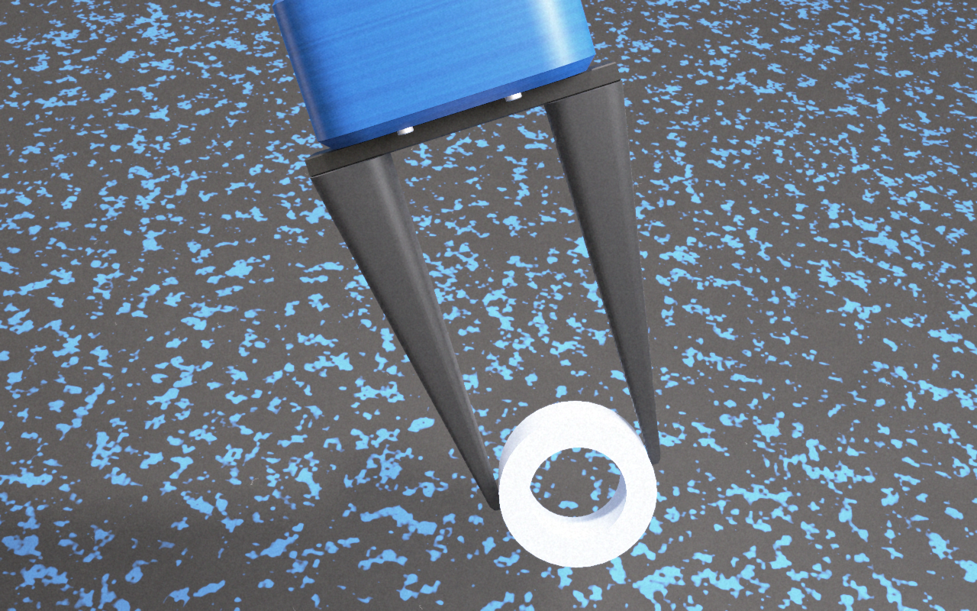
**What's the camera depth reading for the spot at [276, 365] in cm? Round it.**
78 cm

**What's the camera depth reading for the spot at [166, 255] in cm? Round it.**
86 cm

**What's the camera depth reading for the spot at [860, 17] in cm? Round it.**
122 cm

